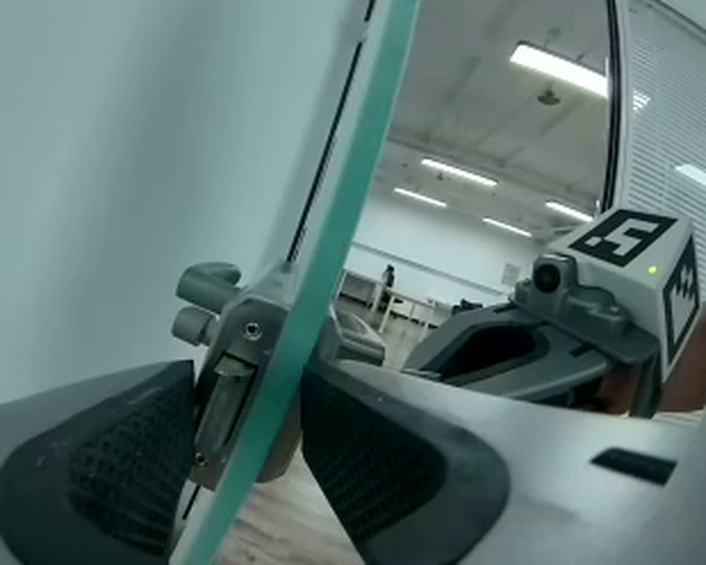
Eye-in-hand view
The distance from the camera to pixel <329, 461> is 9.1 centimeters.
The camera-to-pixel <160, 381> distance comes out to 7.9 centimeters.
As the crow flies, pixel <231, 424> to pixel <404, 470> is 5.6 centimeters.
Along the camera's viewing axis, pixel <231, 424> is 10.2 centimeters out.
